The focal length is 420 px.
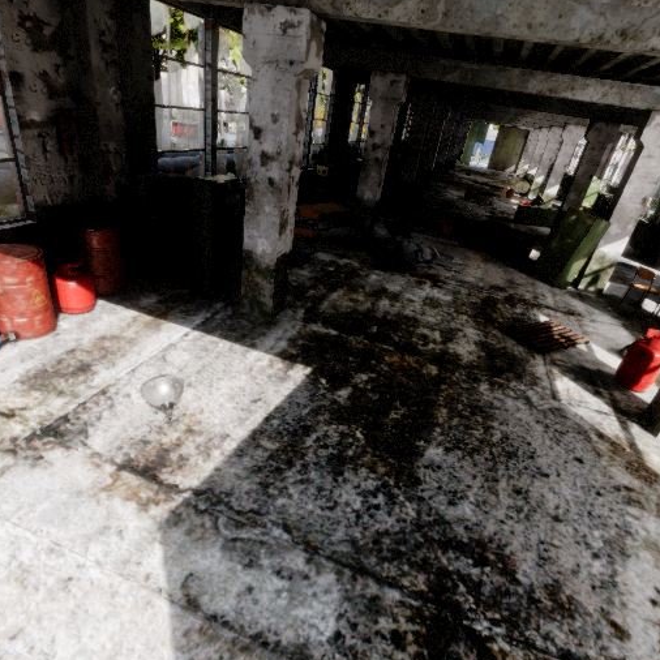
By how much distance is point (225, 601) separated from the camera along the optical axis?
9.22 ft

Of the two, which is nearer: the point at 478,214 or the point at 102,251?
the point at 102,251

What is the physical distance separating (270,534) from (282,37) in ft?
17.3

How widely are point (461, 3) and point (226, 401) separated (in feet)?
15.8

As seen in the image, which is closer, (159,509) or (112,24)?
(159,509)

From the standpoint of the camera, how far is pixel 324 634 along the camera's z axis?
8.93 feet

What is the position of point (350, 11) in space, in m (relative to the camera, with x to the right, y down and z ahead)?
(0.22, -3.51, 4.71)

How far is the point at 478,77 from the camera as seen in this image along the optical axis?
9.50 meters

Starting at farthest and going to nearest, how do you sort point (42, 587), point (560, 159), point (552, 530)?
point (560, 159), point (552, 530), point (42, 587)

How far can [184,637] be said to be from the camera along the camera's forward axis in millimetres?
2591

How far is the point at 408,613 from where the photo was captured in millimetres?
2922

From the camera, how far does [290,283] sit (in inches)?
317

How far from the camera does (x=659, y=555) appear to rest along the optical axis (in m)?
3.70

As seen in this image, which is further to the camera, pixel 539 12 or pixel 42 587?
pixel 539 12

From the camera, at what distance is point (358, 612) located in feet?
9.45

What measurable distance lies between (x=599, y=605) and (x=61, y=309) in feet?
22.5

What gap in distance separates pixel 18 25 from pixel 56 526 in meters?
5.79

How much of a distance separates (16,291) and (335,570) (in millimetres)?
4677

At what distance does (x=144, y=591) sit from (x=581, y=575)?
11.2 feet

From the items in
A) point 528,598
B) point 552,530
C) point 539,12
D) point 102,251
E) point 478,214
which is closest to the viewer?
point 528,598

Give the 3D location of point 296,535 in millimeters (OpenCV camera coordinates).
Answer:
(-270, 1675, 3339)

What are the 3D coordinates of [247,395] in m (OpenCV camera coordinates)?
(-0.96, 0.78, 4.83)

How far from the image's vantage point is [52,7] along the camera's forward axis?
17.9 feet
